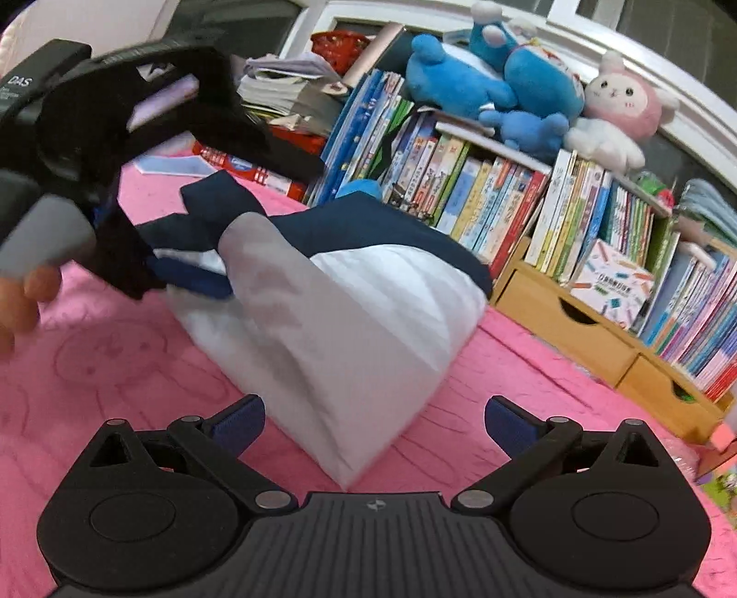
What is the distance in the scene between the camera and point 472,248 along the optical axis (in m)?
0.522

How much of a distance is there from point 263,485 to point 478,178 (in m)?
0.540

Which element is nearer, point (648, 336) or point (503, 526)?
point (503, 526)

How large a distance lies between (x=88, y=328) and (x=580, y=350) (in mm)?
552

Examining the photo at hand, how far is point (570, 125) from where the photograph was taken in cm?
43.9

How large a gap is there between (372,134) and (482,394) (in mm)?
438

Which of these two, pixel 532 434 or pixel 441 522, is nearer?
pixel 441 522

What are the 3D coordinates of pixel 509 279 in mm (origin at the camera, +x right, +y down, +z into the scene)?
(195, -56, 479)

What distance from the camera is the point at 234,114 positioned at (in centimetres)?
9.5

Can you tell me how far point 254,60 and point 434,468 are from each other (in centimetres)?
72.2

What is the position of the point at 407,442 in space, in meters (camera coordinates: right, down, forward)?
(0.020, 0.075, 0.201)

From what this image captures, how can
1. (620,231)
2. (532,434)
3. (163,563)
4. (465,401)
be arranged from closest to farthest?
(163,563), (532,434), (465,401), (620,231)

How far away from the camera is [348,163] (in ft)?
1.745

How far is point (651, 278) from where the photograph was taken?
0.378m

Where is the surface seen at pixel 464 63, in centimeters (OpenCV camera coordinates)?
(14.1, -40.6, 42.8)

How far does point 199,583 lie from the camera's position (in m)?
0.033

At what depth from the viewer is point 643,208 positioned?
41.0 cm

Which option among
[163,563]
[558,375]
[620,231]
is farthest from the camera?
[620,231]

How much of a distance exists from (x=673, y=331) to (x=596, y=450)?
19.80 inches

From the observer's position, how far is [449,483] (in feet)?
0.598

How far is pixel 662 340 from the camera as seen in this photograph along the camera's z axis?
39.7cm

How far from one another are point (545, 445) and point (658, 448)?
0.106ft

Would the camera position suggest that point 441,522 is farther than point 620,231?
No
